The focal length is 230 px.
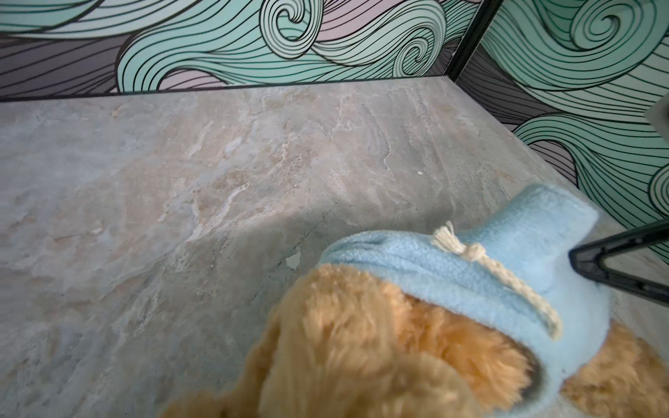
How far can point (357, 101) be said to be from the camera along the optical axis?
45.9 centimetres

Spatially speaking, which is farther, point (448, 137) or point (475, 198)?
point (448, 137)

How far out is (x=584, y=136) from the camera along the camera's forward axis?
48.4 cm

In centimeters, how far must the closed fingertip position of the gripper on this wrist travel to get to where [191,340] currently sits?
15.9

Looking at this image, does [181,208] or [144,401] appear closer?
[144,401]

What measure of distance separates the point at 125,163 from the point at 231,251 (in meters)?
0.17

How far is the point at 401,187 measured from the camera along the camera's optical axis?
1.146 ft

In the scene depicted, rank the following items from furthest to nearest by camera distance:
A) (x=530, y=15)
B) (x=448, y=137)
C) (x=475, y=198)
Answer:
(x=530, y=15) > (x=448, y=137) > (x=475, y=198)

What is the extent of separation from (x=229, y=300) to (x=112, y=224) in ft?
0.46

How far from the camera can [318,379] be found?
0.07 m

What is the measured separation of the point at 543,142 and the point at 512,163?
0.18 meters

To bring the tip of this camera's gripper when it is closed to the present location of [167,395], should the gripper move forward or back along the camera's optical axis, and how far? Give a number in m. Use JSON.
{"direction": "forward", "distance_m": 0.079}

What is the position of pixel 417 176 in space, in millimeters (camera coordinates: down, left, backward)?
(-57, -139, -371)

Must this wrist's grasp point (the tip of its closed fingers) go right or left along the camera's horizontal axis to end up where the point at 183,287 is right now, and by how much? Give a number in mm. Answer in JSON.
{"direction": "left", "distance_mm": 133}

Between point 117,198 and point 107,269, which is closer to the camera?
point 107,269

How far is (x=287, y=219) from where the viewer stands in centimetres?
27.8

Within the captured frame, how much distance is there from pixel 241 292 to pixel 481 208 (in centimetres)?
35.5

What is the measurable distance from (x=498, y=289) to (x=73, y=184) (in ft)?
1.26

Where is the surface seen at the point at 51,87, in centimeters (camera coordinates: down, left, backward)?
(-16.6, 38.4, -32.4)

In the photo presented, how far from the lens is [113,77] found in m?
0.35

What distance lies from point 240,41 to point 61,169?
0.30 metres

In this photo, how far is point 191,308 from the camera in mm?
208

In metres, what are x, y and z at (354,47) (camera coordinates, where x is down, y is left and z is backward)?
(-0.331, -0.054, -0.495)

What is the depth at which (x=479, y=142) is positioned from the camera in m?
0.47

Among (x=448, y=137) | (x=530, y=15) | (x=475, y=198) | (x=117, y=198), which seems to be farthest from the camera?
(x=530, y=15)

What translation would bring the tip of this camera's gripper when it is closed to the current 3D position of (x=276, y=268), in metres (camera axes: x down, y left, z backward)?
(0.000, 0.054, -0.149)

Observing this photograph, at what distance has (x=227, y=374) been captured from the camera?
18.7 centimetres
